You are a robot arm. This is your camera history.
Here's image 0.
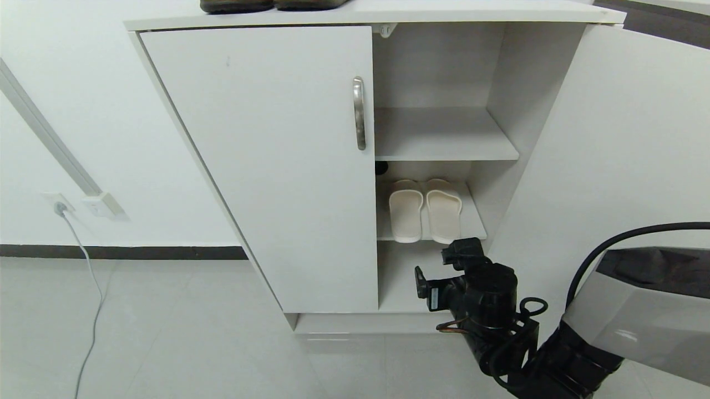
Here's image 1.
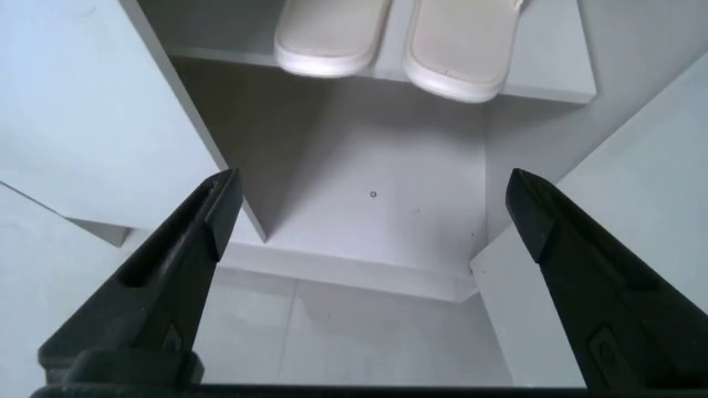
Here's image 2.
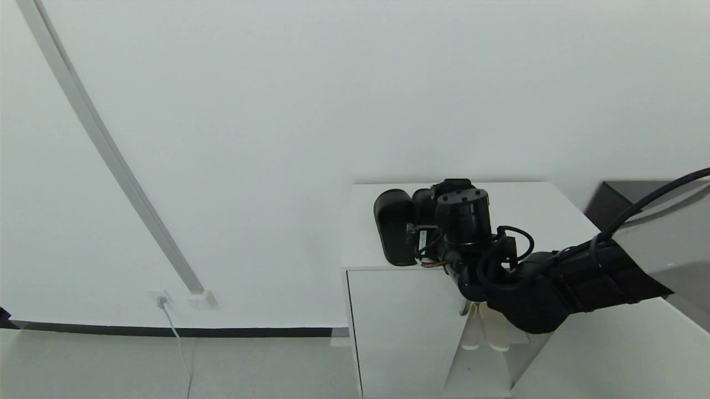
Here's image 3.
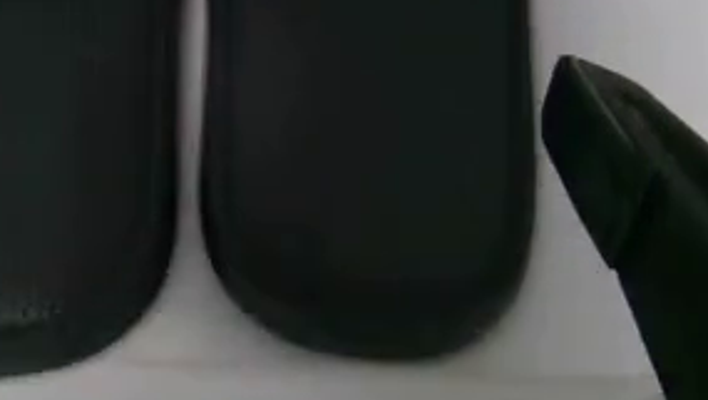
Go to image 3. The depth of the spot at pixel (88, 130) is 18.0cm.
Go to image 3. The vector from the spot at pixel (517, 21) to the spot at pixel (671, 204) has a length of 10.5cm.
